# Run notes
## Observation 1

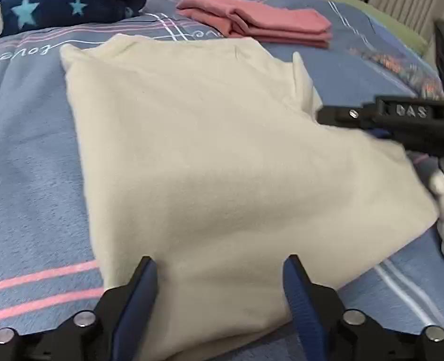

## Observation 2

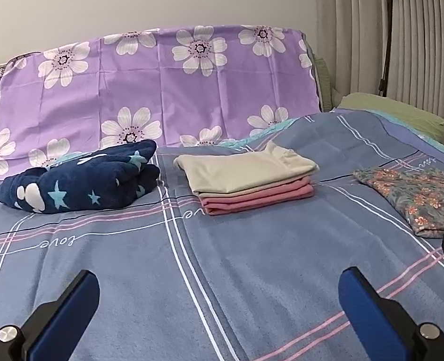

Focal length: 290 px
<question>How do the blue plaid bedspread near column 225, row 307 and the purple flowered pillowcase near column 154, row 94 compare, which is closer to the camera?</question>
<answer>blue plaid bedspread</answer>
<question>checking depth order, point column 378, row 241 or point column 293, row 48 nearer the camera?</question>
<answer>point column 378, row 241</answer>
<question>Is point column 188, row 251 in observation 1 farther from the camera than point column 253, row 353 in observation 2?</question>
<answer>No</answer>
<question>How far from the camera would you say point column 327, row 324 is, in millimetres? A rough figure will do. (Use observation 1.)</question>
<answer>72</answer>
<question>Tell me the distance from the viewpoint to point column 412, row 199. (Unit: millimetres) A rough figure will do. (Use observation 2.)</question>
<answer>398</answer>
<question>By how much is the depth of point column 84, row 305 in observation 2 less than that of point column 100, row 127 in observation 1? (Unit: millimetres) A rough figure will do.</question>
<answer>54</answer>
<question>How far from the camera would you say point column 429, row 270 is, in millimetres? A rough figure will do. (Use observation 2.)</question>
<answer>290</answer>
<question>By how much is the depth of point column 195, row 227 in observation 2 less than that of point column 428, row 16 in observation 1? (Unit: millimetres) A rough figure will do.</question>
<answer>363</answer>
